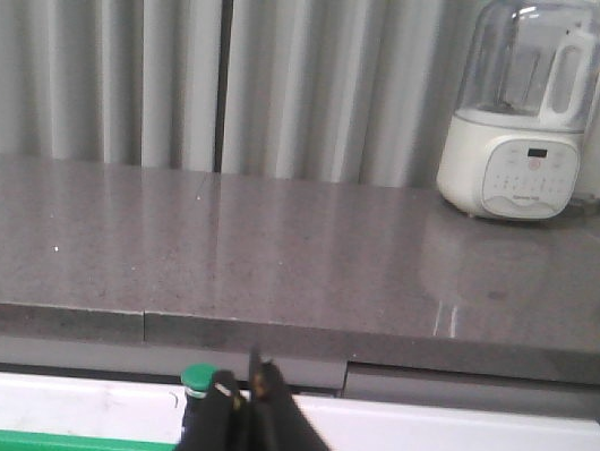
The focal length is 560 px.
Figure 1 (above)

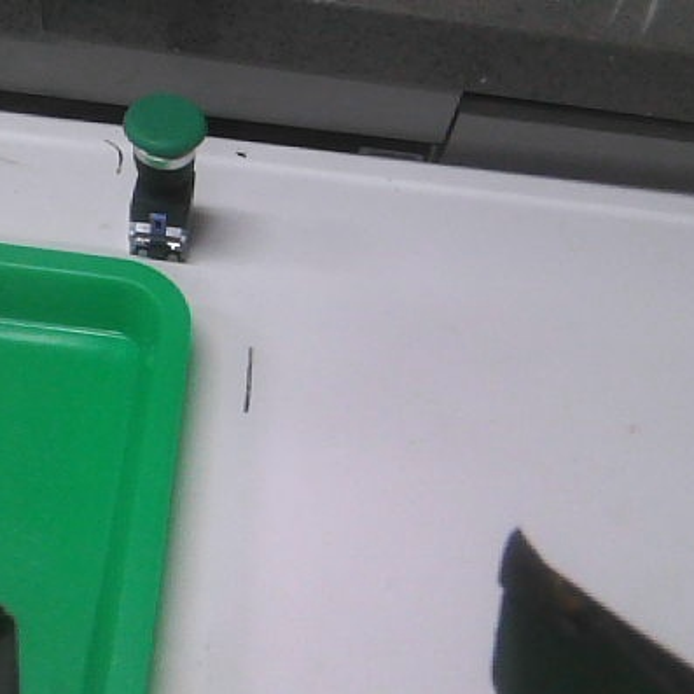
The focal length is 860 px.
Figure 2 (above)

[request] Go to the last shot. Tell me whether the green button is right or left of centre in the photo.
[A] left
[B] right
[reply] [A] left
